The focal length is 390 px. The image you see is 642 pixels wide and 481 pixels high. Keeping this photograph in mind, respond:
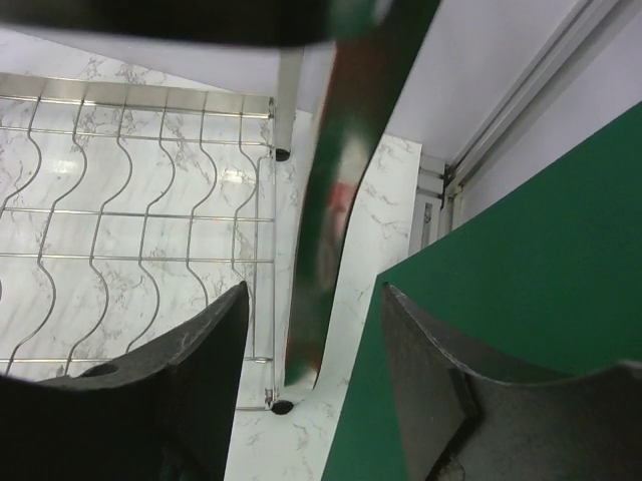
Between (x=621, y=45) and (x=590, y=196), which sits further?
(x=621, y=45)

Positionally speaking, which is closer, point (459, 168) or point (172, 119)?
point (172, 119)

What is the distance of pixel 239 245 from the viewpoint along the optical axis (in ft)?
1.286

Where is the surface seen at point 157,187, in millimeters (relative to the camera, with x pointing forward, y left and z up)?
(404, 167, 55)

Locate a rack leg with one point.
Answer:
[287,100]

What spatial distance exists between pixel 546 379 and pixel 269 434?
0.307 meters

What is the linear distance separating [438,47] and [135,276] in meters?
0.358

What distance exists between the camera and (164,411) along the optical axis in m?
0.069

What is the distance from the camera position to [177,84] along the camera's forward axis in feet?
1.531

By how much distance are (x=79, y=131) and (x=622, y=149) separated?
468mm

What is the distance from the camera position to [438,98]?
42.2 cm

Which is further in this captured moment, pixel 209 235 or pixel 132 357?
pixel 209 235

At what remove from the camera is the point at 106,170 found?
1.323 ft

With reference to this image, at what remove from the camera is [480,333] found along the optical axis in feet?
0.666

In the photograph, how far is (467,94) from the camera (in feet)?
1.350

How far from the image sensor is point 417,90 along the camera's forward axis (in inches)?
16.47

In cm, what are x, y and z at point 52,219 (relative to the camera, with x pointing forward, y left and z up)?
(37.2, 25.5, 2.1)

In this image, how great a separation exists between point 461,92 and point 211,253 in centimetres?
30.7
